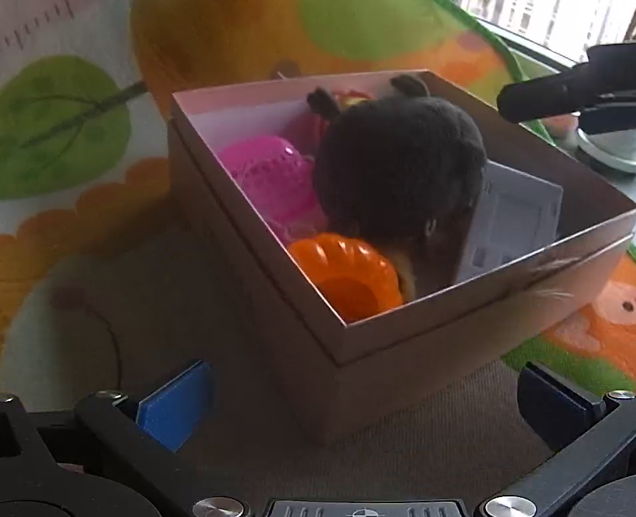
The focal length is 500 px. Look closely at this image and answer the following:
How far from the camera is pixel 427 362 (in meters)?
0.18

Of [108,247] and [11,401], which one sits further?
[108,247]

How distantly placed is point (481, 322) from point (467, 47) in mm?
327

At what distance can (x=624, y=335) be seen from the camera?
0.24 meters

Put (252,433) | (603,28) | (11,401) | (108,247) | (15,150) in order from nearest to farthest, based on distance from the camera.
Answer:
(11,401) → (252,433) → (108,247) → (15,150) → (603,28)

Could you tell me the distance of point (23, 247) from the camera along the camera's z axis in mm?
251

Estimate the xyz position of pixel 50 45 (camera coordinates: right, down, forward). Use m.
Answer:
(-0.218, -0.166, 0.330)

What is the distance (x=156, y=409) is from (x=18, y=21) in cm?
37.5

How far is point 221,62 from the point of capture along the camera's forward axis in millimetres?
355

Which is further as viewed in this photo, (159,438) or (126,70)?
(126,70)

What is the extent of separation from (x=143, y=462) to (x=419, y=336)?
11.2 centimetres

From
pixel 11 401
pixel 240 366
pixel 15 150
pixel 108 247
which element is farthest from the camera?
pixel 15 150

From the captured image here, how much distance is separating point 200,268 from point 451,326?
137mm

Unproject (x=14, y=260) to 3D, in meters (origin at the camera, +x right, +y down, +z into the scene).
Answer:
(-0.170, 0.002, 0.241)

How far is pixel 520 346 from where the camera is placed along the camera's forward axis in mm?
231

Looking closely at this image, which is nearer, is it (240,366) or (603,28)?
(240,366)

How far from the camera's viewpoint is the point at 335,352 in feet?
0.50

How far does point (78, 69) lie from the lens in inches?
13.29

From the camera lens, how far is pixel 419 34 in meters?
0.40

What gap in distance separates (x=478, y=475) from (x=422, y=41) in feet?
1.17

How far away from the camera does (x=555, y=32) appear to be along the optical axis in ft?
6.94

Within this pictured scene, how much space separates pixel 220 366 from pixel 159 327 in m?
0.04

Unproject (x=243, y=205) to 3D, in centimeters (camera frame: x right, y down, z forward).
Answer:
(-2.9, -2.0, 19.0)
